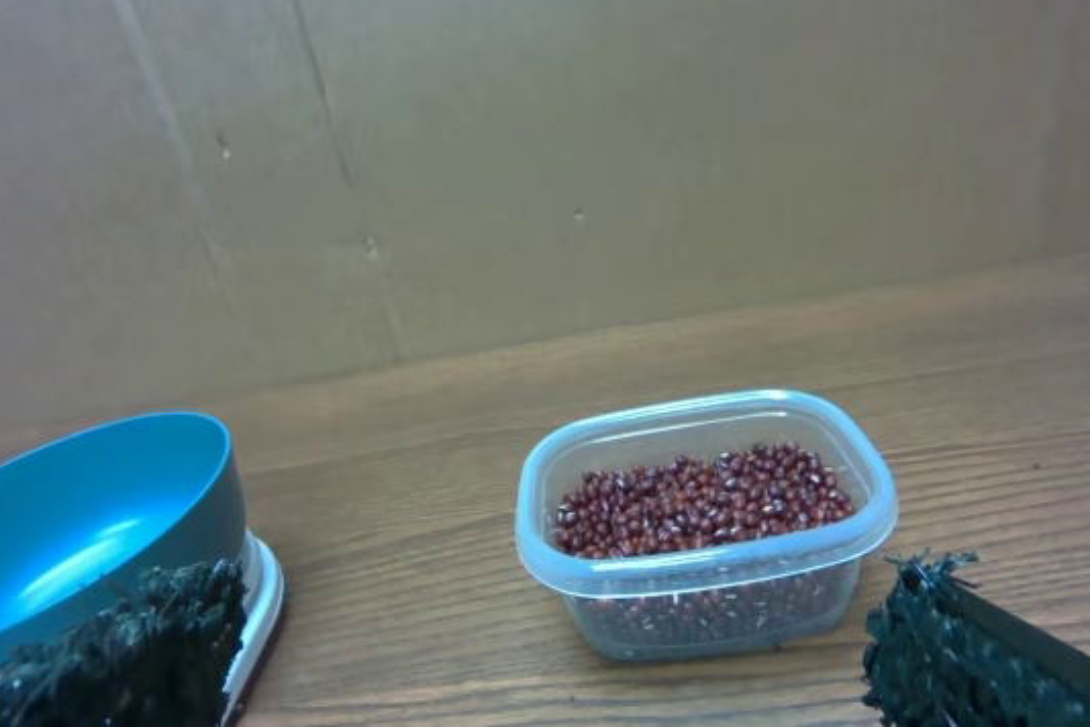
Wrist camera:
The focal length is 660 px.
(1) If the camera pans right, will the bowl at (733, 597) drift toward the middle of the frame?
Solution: yes
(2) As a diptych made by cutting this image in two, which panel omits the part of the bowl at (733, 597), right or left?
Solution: left
